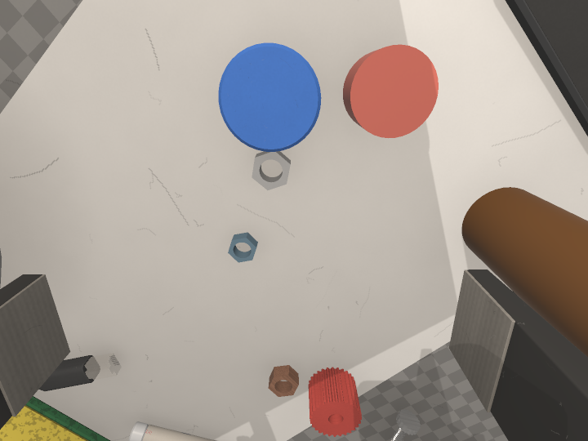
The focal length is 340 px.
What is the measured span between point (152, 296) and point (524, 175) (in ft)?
0.658

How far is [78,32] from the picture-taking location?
0.451 feet

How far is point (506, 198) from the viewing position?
5.93 inches

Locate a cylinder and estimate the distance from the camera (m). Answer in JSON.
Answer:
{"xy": [269, 97], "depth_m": 0.126}

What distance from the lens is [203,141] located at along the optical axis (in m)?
0.154

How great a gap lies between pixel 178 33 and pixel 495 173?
15.4 centimetres

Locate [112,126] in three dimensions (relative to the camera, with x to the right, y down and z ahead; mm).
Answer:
(-82, -43, 152)

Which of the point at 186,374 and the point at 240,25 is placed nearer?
the point at 240,25

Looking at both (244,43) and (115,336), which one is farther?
(115,336)

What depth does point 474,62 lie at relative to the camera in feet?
0.462

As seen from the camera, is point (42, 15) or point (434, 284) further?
point (434, 284)

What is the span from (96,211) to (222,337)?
9.7cm

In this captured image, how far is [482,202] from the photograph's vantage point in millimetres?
159

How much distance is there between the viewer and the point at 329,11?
134 mm

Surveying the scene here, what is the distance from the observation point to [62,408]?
0.222 metres

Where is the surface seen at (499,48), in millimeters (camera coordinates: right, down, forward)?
(85, -71, 139)

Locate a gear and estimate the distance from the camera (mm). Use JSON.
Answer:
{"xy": [333, 399], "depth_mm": 187}

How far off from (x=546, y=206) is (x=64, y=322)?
0.251m

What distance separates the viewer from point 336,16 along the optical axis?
0.135 meters

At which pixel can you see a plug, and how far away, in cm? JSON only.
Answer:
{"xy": [82, 371], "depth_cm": 19.3}

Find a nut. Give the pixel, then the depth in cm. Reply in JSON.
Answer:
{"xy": [240, 254], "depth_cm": 17.3}
